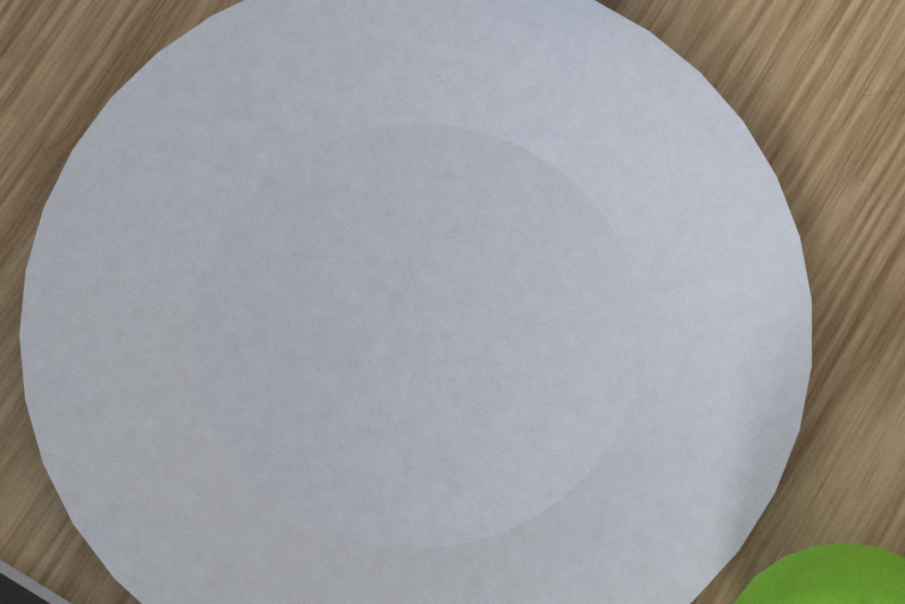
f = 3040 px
The distance from the camera to pixel [241, 95] comes out to 1029 millimeters.
The plate at [416, 312] lies at a distance from pixel [380, 218] of about 36 millimeters.
The estimated depth of the plate at [416, 312] from the camera is 1009 millimeters.
Between pixel [689, 440] and pixel [585, 325], the distance is 54 millimeters.
In this image, the depth of pixel [3, 272] is roughly 1019 millimeters.
Between pixel [740, 462] and pixel [3, 272], the distance is 254 millimeters.
The vector from pixel [241, 95] to pixel [27, 88] has a length of 76 millimeters.
